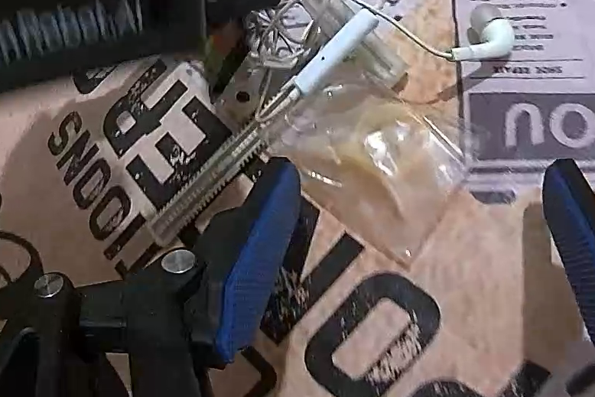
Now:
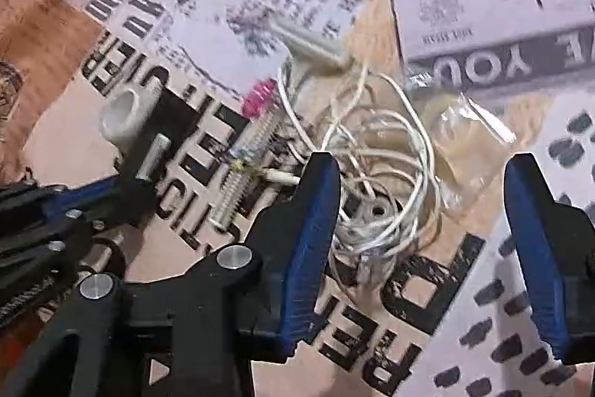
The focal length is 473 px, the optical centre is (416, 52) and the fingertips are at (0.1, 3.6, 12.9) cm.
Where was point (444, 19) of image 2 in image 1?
[525, 44]
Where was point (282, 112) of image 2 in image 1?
[283, 123]
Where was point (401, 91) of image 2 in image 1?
[456, 137]
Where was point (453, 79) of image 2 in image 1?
[532, 134]
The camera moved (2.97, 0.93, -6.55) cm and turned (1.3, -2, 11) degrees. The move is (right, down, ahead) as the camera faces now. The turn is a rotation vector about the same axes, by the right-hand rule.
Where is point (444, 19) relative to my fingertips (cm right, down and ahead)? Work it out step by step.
Same point in image 1: (525, 44)
Lens distortion: small
With the camera's turn undone = (525, 44) rotated by (-1.3, 2, -11) degrees = (540, 32)
Disparity in x = 540 − 444 = 96 px
Pixels from centre = 540 − 416 = 124 px
Depth = (focal length × move right − pixels from centre × move ahead) ÷ disparity = (473 × 2.97 − 124 × (-6.55)) ÷ 96 = (1404.81 − (-812.2)) ÷ 96 = 2217.01 ÷ 96 = 23.1 cm
Right of the camera = (x − centre x) × depth ÷ focal length = (444 − 416) × 23.1 ÷ 473 = 1.4 cm
Down from the camera = (y − centre y) × depth ÷ focal length = (19 − 52) × 23.1 ÷ 473 = -1.6 cm
Offset = (right, down, depth) − fingertips = (1.4, -1.6, 23.1) − (0.1, 3.6, 12.9) = (1.3, -5.2, 10.2) cm
Between the fingers? no
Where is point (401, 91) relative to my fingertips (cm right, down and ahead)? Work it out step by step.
Same point in image 1: (456, 137)
Lens distortion: small
With the camera's turn undone = (456, 137) rotated by (-1.3, 2, -11) degrees = (489, 138)
Disparity in x = 489 − 401 = 88 px
Pixels from centre = 489 − 416 = 73 px
Depth = (focal length × move right − pixels from centre × move ahead) ÷ disparity = (473 × 2.97 − 73 × (-6.55)) ÷ 88 = (1404.81 − (-478.15)) ÷ 88 = 1882.96 ÷ 88 = 21.4 cm
Right of the camera = (x − centre x) × depth ÷ focal length = (401 − 416) × 21.4 ÷ 473 = -0.7 cm
Down from the camera = (y − centre y) × depth ÷ focal length = (91 − 52) × 21.4 ÷ 473 = 1.8 cm
Offset = (right, down, depth) − fingertips = (-0.7, 1.8, 21.4) − (0.1, 3.6, 12.9) = (-0.8, -1.8, 8.5) cm
Between the fingers? no
